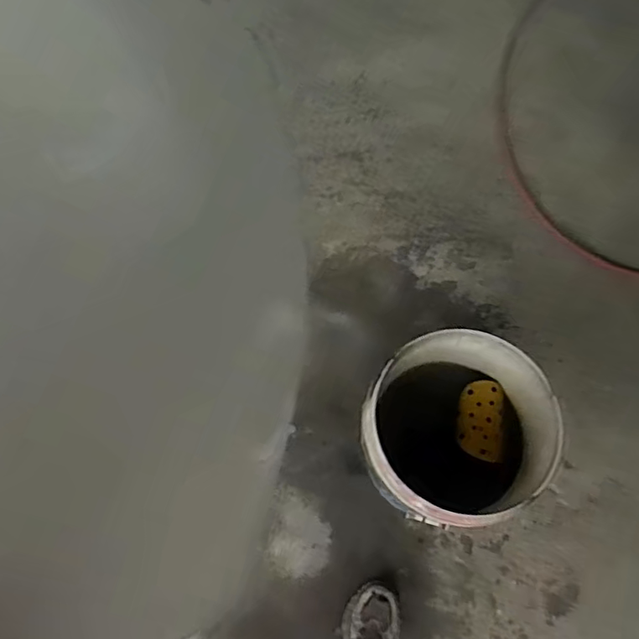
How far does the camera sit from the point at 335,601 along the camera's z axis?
1.100 metres

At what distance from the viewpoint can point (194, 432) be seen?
581 mm

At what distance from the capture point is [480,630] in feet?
3.639

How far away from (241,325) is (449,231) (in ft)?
2.865

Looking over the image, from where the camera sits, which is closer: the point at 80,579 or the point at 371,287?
the point at 80,579

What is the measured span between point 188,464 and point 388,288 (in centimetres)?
89.0

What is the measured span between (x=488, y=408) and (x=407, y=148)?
0.726m

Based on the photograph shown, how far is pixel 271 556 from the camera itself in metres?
1.125

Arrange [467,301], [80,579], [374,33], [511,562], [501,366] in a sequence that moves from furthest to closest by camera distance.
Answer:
[374,33] → [467,301] → [511,562] → [501,366] → [80,579]

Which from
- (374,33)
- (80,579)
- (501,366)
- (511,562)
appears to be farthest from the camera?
(374,33)

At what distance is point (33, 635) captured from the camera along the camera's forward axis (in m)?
0.476

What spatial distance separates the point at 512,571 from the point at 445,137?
3.320 ft

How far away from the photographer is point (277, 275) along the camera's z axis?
23.89 inches

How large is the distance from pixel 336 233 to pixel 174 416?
0.918m

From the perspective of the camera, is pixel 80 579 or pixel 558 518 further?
pixel 558 518

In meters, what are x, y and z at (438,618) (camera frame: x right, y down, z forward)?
(0.235, 0.588, 1.113)

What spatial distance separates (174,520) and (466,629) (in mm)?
813

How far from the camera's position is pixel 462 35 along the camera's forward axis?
5.049 ft

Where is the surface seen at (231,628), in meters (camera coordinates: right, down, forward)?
(-0.171, 0.596, 1.091)

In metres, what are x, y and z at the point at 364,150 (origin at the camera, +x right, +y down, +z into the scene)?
(0.116, -0.435, 1.458)

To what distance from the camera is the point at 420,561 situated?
1141mm

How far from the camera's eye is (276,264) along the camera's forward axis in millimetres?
605
